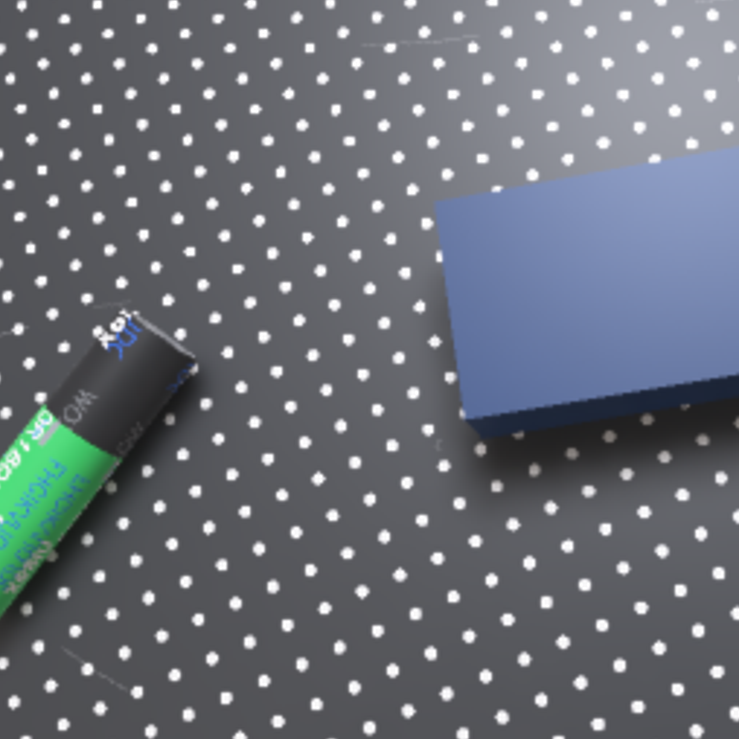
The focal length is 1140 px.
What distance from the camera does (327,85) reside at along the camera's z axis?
24.8 centimetres

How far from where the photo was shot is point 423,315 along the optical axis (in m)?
0.23

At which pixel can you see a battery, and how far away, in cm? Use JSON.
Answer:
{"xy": [53, 469], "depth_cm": 22.5}

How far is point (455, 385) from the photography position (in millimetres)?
228

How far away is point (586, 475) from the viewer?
0.22 m

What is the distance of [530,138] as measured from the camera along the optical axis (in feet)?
0.77

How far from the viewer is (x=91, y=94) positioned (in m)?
0.26

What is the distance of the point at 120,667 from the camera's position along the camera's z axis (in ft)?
0.76

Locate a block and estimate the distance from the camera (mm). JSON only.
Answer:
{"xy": [670, 283], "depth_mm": 198}

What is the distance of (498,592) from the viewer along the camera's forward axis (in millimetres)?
217
